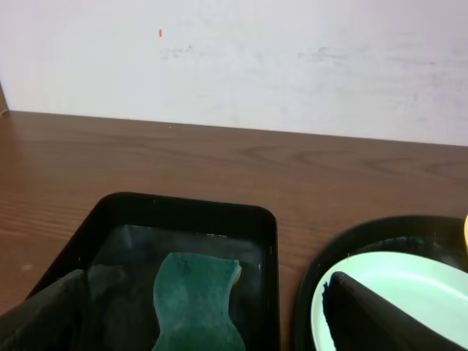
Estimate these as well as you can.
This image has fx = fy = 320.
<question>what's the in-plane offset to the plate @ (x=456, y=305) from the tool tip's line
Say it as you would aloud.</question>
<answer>Right by nine inches; down by six inches</answer>
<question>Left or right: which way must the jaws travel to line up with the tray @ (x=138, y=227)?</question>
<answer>Left</answer>
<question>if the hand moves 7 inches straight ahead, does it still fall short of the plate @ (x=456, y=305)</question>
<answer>No</answer>
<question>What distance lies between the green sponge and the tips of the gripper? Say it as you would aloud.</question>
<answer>Seven inches</answer>
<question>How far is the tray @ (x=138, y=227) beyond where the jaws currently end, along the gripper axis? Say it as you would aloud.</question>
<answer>Nine inches</answer>
